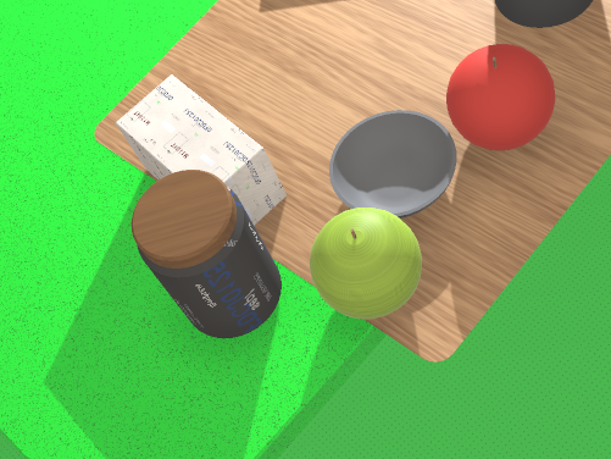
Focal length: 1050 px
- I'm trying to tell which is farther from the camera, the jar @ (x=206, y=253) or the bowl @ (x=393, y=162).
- the bowl
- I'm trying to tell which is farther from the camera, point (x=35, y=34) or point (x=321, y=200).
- point (x=35, y=34)
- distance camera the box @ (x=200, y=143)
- 0.842 meters
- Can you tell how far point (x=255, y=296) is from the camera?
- 0.791 meters
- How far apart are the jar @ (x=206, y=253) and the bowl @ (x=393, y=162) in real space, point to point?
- 0.213 meters
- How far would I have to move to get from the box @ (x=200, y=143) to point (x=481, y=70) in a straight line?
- 0.227 meters
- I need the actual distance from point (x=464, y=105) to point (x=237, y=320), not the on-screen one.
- 0.238 meters
